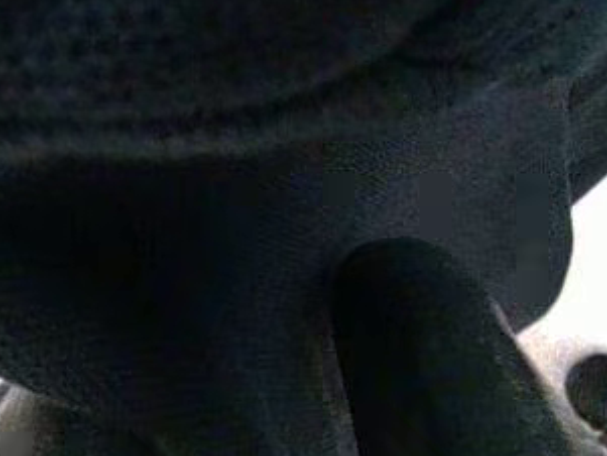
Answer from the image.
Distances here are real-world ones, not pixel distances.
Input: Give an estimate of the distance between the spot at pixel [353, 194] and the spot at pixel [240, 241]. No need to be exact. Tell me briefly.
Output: ~1 in
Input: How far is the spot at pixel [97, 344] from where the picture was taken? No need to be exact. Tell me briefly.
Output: I'd estimate 2 in.
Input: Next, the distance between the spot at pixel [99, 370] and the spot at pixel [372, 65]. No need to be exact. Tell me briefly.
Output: It's about 1 in.
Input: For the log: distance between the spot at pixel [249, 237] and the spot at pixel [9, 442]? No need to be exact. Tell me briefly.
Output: approx 1 in
